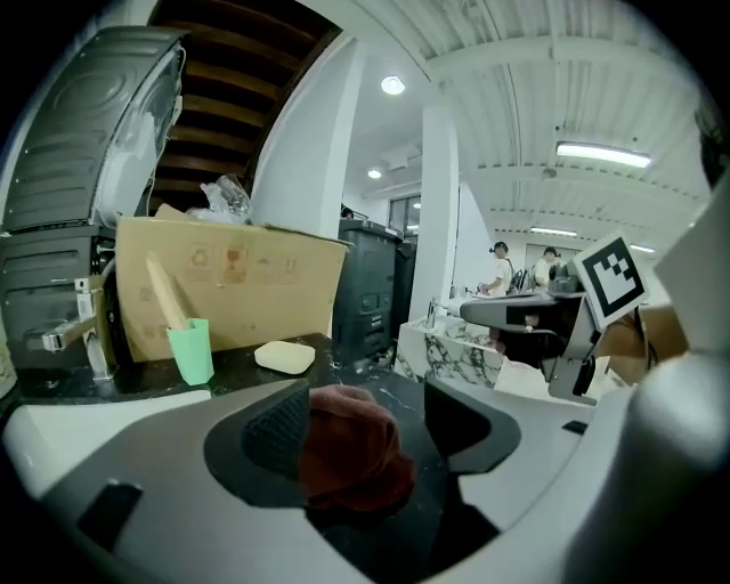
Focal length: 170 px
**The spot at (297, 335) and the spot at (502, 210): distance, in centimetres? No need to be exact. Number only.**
514

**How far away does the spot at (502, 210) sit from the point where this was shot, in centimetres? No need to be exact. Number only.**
349

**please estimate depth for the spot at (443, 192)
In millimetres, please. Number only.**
1138

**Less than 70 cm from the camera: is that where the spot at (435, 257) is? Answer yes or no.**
No.

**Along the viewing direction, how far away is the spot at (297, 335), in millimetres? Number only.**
438

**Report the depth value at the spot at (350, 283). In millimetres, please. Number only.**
980

